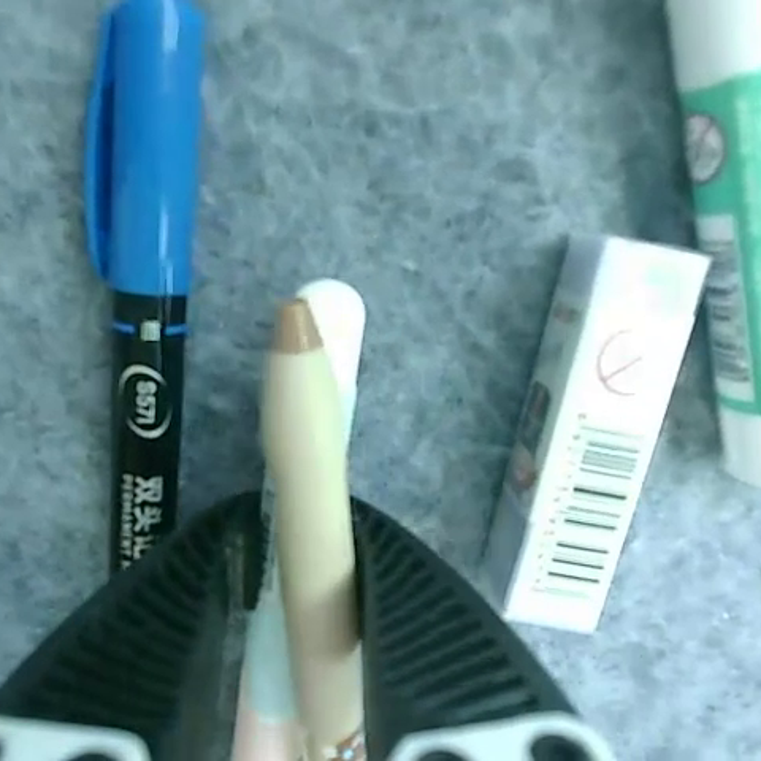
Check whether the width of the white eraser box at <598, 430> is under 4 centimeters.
yep
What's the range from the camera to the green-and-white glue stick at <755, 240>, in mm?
98
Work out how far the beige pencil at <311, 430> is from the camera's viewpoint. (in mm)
95
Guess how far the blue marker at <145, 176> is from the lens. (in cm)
9.7
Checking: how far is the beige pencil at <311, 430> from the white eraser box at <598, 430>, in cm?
4.2
